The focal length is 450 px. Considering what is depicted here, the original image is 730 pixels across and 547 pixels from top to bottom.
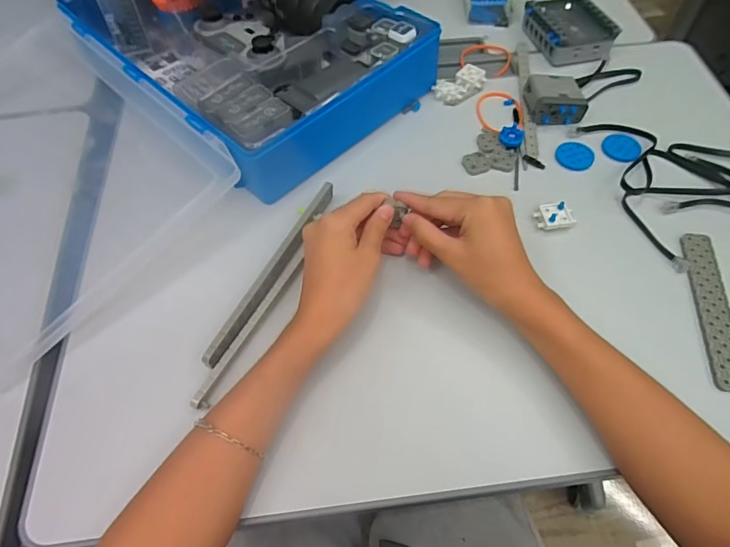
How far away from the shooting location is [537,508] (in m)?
0.84

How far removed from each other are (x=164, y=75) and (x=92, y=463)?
45.0 centimetres

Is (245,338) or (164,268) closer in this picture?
(245,338)

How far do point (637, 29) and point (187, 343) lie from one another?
66.1 cm

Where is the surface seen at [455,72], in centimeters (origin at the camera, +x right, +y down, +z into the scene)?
(10.7, -23.4, 54.7)

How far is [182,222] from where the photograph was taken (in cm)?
41.1

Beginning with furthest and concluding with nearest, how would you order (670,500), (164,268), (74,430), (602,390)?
(164,268)
(74,430)
(602,390)
(670,500)

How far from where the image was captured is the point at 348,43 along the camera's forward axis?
1.686 feet

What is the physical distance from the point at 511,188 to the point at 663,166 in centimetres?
15.7

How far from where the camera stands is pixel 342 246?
1.125 ft

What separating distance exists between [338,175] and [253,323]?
0.600ft

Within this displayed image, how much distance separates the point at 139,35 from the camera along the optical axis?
1.829 feet

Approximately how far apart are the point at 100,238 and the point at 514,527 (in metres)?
0.48

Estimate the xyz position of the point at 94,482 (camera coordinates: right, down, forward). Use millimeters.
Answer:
(-204, 160, 341)

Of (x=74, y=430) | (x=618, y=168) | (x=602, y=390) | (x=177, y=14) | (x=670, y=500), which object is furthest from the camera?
(x=177, y=14)

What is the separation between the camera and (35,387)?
1.168 feet

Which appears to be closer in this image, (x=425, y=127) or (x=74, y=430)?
(x=74, y=430)

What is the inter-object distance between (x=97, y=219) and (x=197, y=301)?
13.5 centimetres

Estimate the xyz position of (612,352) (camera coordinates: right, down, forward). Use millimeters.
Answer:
(181, 58, 316)

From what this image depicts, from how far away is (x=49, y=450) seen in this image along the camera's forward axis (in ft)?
1.09

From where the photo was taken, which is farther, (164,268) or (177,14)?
(177,14)

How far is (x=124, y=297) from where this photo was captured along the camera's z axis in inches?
15.28

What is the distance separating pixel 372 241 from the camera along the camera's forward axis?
36.6 centimetres
